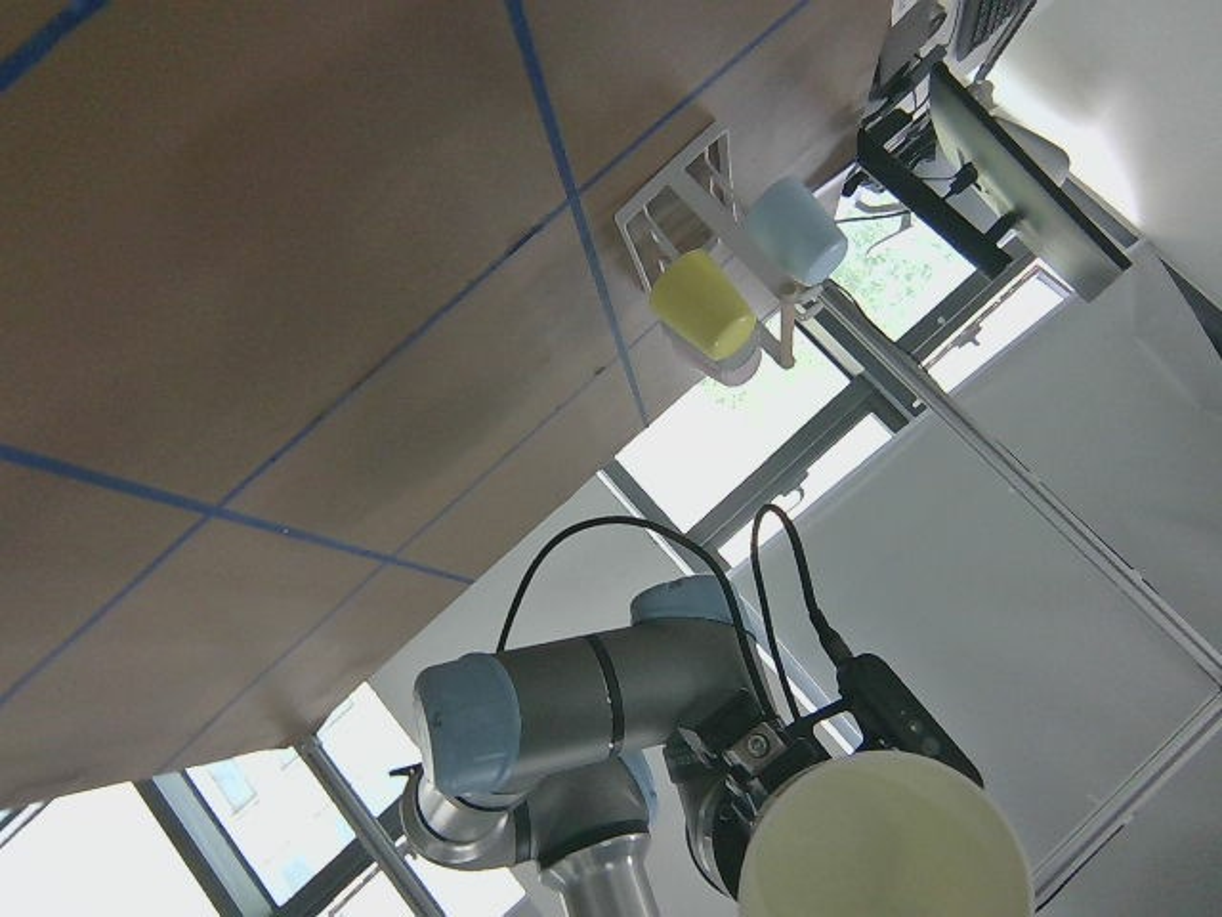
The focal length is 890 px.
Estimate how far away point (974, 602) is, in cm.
256.4
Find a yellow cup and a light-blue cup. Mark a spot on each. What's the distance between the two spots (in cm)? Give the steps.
Yellow cup: at (701, 306), depth ≈ 81.1 cm
Light-blue cup: at (791, 228), depth ≈ 81.3 cm
Gap in the image plane ≈ 10.9 cm
Depth gap = 81.3 - 81.1 = 0.2 cm
Distance = √(gap in the image plane² + depth gap²) = √(10.9² + 0.2²) = 10.9 cm
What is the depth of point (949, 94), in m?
1.032
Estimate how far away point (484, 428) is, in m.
1.012
